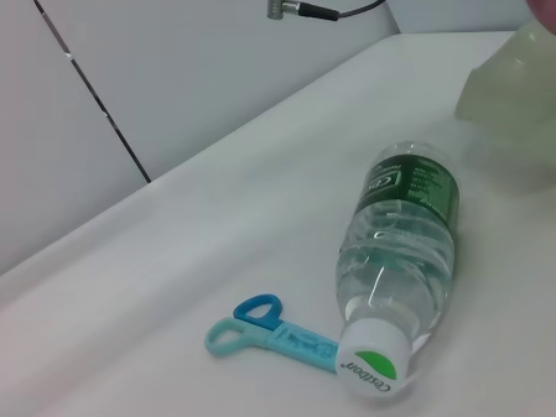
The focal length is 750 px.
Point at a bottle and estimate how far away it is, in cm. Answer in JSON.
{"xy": [396, 261], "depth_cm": 36.4}
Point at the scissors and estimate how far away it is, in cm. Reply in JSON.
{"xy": [266, 332], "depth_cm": 43.6}
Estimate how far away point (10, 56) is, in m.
0.782
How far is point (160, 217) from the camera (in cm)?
72.2
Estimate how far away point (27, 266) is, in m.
0.765
